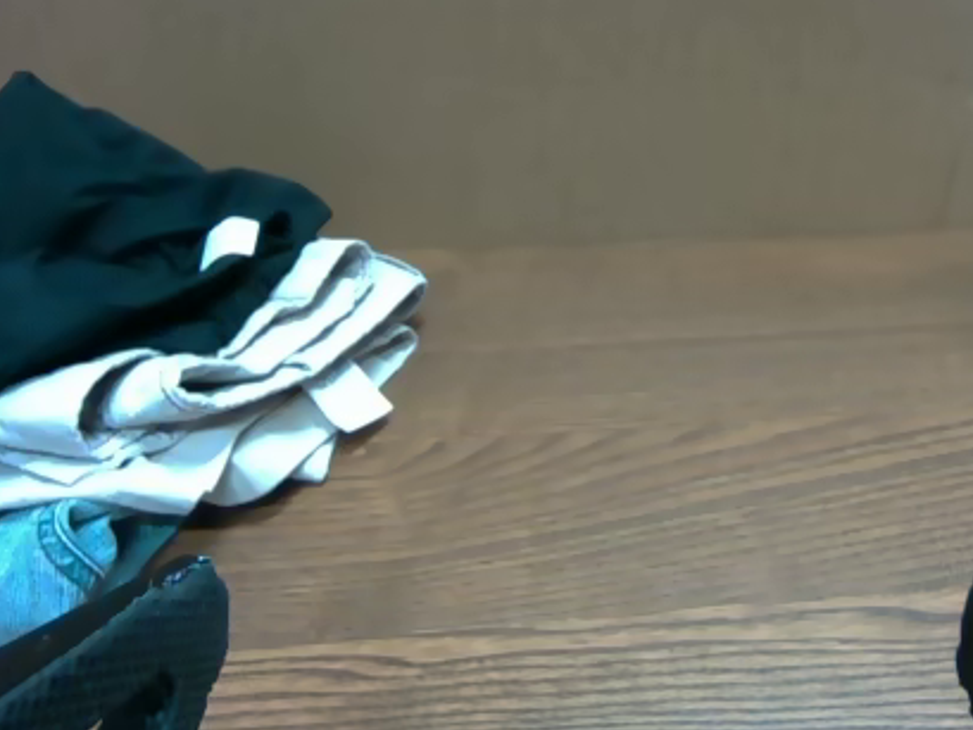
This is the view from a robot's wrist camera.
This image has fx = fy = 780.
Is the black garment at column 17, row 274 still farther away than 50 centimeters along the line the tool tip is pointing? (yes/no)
no
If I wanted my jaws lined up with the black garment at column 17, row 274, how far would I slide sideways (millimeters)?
That's 258 millimeters left.
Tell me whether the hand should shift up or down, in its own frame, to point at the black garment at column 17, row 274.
Go down.
